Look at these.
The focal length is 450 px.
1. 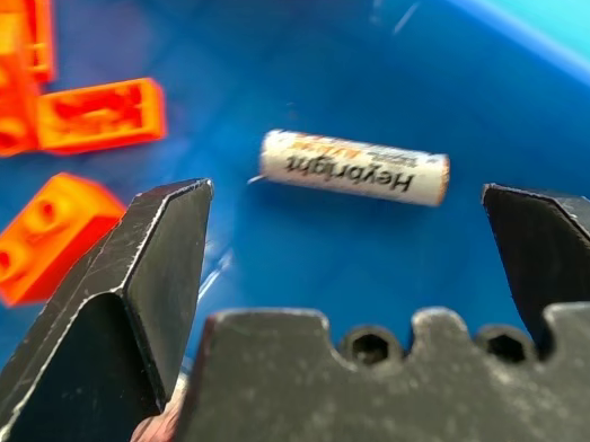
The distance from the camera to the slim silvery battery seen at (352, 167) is 114 mm.
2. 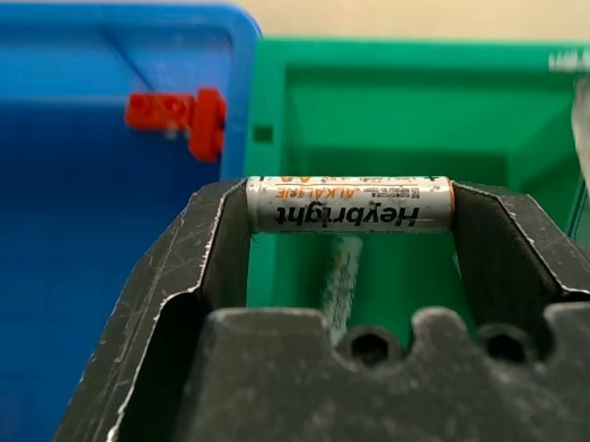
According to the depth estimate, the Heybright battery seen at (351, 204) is 98 mm from the camera.
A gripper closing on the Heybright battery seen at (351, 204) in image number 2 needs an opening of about 12 mm.
